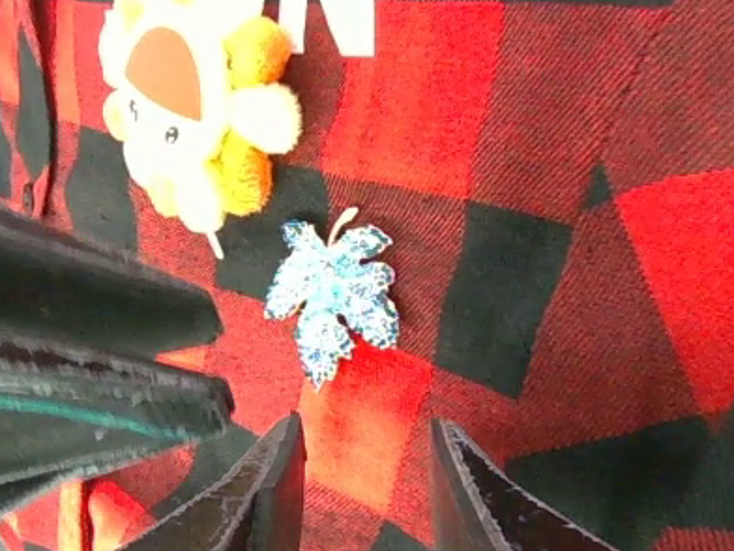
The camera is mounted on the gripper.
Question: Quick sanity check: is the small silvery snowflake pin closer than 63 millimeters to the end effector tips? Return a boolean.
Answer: True

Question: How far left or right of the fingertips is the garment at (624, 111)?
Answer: Estimate: 43 millimeters right.

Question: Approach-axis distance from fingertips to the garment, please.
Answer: 24 millimeters or so.

